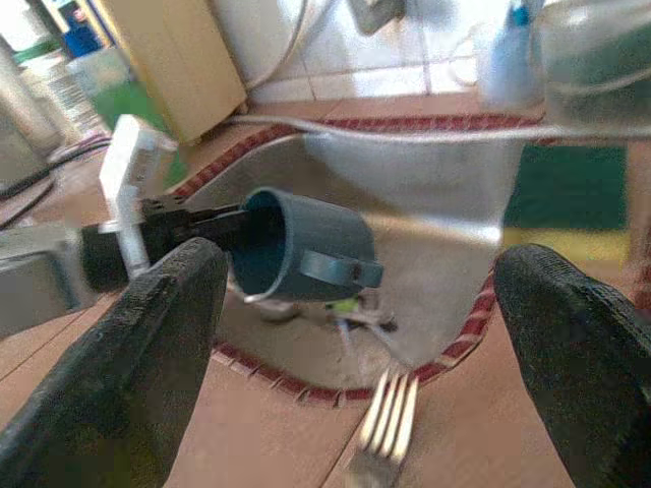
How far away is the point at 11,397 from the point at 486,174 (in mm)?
471

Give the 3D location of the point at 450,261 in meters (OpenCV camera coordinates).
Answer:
(0.147, 0.025, 0.491)

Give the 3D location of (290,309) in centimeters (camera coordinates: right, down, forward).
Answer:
(-4.7, 8.8, 52.5)

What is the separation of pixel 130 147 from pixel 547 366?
0.236 meters

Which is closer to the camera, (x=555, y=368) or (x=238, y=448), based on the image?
(x=555, y=368)

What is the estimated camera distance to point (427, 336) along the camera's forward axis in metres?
0.432

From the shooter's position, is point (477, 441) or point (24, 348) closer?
point (477, 441)

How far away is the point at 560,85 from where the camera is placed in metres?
0.324

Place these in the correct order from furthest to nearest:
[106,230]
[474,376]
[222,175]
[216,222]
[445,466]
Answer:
[222,175]
[216,222]
[106,230]
[474,376]
[445,466]

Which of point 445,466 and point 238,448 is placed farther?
point 238,448

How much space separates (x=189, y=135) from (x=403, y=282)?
36.6 centimetres

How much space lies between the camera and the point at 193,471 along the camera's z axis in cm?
22.1

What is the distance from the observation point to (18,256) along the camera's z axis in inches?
9.04

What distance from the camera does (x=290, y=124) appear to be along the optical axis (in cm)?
57.4

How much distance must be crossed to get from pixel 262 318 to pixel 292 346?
2.65 inches

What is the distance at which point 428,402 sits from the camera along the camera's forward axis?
0.687 feet

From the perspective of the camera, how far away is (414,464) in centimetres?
18.9

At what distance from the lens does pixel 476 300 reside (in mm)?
259

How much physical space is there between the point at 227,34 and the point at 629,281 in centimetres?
63.5

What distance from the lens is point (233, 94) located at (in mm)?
645

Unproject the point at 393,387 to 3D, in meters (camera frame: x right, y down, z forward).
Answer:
(0.035, 0.077, 0.215)

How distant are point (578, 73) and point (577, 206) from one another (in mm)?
129

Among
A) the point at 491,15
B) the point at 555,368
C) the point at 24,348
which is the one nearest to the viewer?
the point at 555,368
